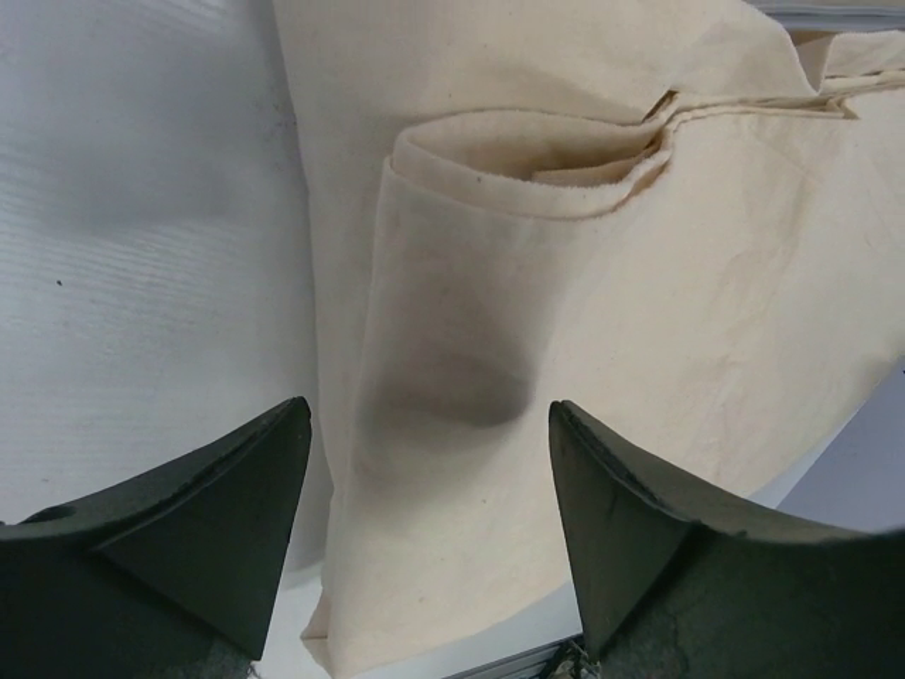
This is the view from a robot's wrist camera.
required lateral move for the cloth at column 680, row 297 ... right
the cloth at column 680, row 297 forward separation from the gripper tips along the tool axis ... 10.8 centimeters
